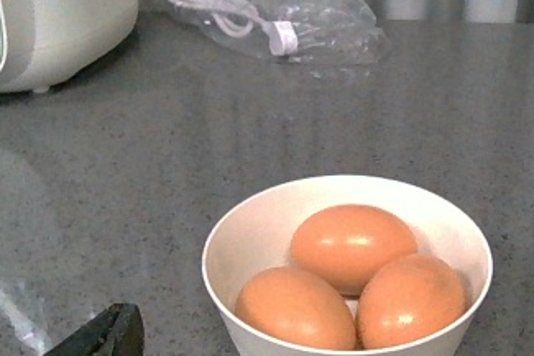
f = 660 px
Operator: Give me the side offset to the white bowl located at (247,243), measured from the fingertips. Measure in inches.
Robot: 2.1 left
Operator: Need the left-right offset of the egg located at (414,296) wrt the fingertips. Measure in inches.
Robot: 0.7 right
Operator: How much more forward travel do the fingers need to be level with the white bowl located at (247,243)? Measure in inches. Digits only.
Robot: 6.5
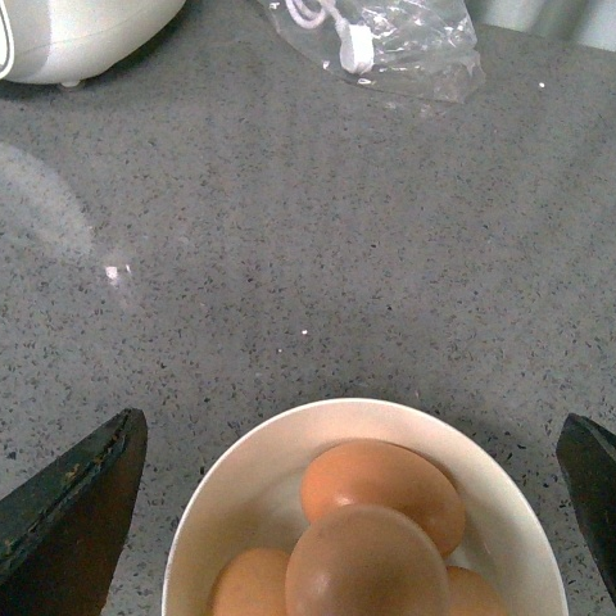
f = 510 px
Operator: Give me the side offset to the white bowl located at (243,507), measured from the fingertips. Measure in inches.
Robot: 1.1 left
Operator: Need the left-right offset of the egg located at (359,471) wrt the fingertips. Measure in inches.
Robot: 0.5 right
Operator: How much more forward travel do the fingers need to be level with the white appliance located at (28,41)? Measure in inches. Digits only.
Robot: 10.0
